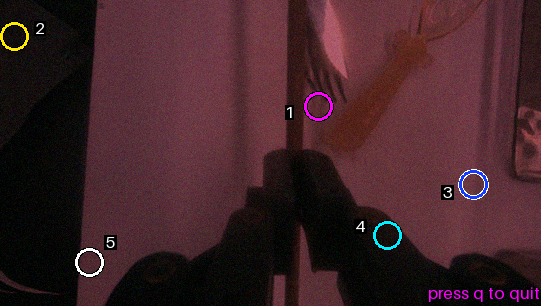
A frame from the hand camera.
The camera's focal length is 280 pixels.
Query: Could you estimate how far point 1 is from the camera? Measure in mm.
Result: 156 mm
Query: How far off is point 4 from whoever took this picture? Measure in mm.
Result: 62 mm
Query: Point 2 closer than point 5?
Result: No
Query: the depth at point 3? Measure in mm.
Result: 174 mm
